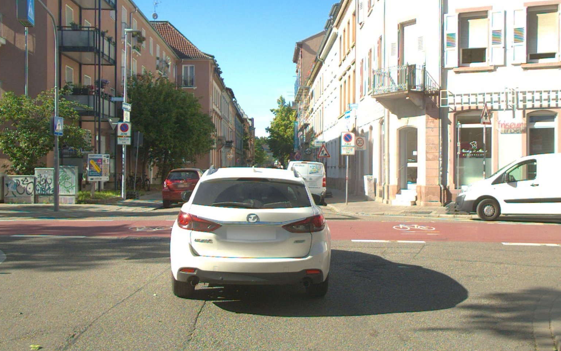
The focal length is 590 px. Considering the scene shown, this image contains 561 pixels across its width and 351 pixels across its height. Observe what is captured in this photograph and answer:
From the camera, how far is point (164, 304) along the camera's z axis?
5920mm

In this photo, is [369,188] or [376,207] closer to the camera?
[376,207]

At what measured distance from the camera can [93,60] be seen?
29.7 metres

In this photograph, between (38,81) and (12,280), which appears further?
(38,81)

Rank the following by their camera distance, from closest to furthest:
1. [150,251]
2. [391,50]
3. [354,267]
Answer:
[354,267] → [150,251] → [391,50]

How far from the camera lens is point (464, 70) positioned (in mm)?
22140

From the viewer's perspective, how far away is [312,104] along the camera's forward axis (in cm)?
6987

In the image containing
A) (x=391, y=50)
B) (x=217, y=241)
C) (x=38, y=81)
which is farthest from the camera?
(x=38, y=81)

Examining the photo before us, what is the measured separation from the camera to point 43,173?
897 inches

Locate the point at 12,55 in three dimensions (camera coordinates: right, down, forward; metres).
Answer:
(-11.88, -5.07, 26.33)

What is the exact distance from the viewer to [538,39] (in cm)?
2133

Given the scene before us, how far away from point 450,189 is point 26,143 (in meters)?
16.2

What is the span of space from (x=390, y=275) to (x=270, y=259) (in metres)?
2.82

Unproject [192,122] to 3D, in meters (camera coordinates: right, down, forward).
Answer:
(-5.46, -3.13, 36.49)

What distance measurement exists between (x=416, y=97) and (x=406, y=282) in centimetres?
1566

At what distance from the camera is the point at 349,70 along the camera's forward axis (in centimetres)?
3698

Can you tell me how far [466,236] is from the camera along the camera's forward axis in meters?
12.6

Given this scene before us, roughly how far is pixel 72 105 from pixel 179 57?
130ft

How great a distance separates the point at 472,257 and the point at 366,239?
2.61 metres

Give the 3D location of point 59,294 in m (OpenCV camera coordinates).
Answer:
(-2.57, 1.31, 6.94)

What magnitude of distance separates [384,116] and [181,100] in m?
17.6

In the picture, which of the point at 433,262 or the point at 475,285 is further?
the point at 433,262

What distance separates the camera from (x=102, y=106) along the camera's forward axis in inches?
1122
